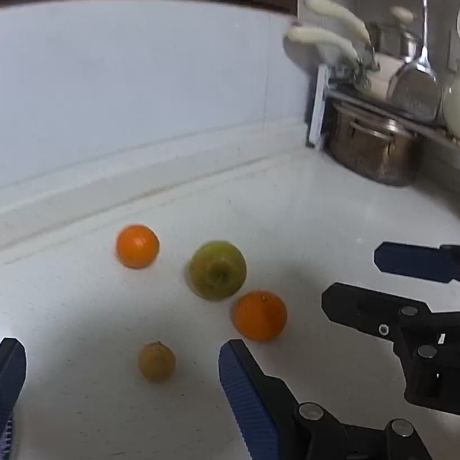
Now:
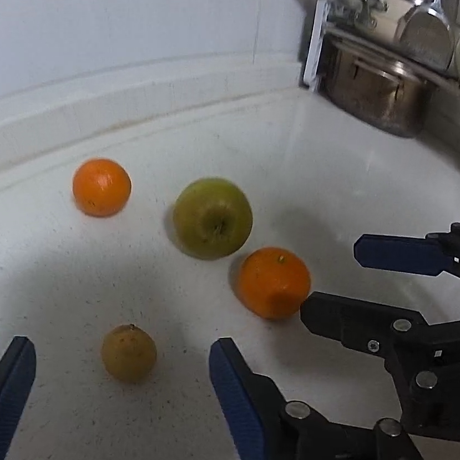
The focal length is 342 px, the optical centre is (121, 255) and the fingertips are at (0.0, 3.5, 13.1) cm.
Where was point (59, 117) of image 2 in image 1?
[102, 186]
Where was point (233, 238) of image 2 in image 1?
[231, 285]
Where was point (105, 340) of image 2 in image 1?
[139, 353]
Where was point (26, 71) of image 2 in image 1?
[77, 148]
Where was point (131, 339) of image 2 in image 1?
[158, 350]
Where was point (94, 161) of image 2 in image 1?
[131, 227]
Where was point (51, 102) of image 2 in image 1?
[96, 174]
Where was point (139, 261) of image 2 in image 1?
[164, 301]
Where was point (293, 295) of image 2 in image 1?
[275, 325]
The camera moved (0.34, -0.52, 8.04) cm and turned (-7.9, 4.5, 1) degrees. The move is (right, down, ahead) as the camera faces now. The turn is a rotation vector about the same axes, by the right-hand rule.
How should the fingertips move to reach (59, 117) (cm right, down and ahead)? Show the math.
In image 1: (102, 186)
Lens distortion: too large to triangulate
Depth ≈ 29.0 cm
Right of the camera ≈ -5.7 cm
Down from the camera ≈ -12.6 cm
Offset = (right, down, depth) - fingertips = (-5.7, -12.6, 29.0) - (0.0, 3.5, 13.1) = (-5.7, -16.1, 15.9) cm
Between the fingers? no
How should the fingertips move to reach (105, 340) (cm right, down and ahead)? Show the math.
In image 1: (139, 353)
Lens distortion: small
Without the rotation = (139, 353) rotated by (7.9, -4.5, -1) degrees = (113, 303)
Shift in y = 303 - 340 = -37 px
Pixels from centre = 303 - 255 = 48 px
Depth = (focal length × move down - pixels from centre × move ahead) / shift = (342 × (-0.52) - 48 × 8.04) / (-37) = (-177.84 - 385.92) / (-37) = -563.76 / (-37) = 15.2 cm
Right of the camera = (x - centre x) × depth / focal length = (105 - 121) × 15.2 / 342 = -0.7 cm
Down from the camera = (y - centre y) × depth / focal length = (340 - 255) × 15.2 / 342 = 3.8 cm
Offset = (right, down, depth) - fingertips = (-0.7, 3.8, 15.2) - (0.0, 3.5, 13.1) = (-0.7, 0.3, 2.1) cm
Between the fingers? no
